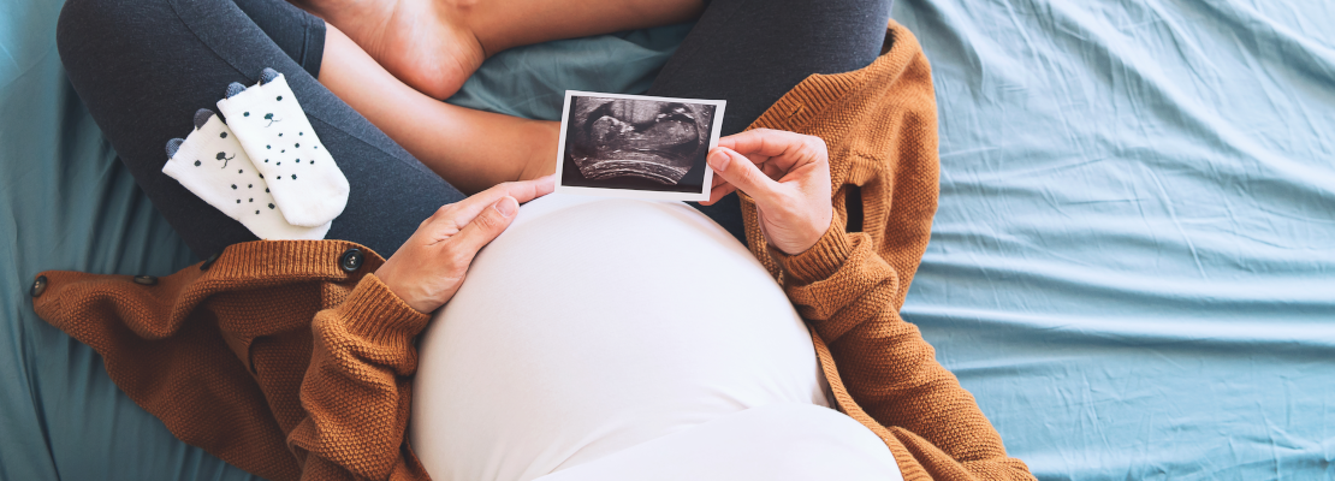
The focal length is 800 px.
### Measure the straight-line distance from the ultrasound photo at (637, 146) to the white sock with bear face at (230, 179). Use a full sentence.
The 3D distance between the ultrasound photo at (637, 146) and the white sock with bear face at (230, 179) comes to 283 mm.

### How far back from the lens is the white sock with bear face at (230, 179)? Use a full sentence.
From where the picture was taken, the white sock with bear face at (230, 179) is about 547 mm away.

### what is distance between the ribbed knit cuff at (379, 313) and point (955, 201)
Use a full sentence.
Measured in 3D, the distance from the ribbed knit cuff at (379, 313) to point (955, 201) is 543 mm.

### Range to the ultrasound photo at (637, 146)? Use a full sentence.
The ultrasound photo at (637, 146) sits 522 mm from the camera.

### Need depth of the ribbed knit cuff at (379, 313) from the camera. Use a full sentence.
From where the picture was taken, the ribbed knit cuff at (379, 313) is about 496 mm away.

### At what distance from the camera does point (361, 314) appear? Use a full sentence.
In this image, the depth of point (361, 314) is roughly 496 mm.

